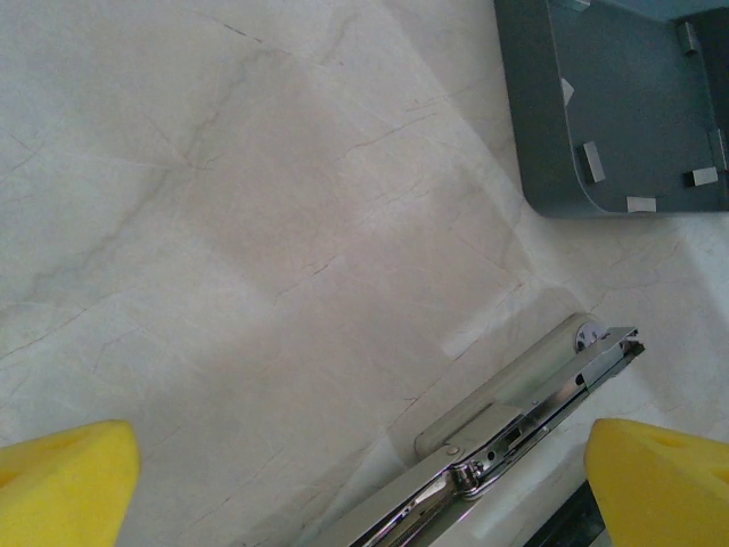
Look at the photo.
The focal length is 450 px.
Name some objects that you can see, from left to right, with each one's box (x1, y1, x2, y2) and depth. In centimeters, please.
1. black plastic object: [495, 0, 729, 218]; 32.9 cm
2. black plastic object: [525, 481, 605, 547]; 25.1 cm

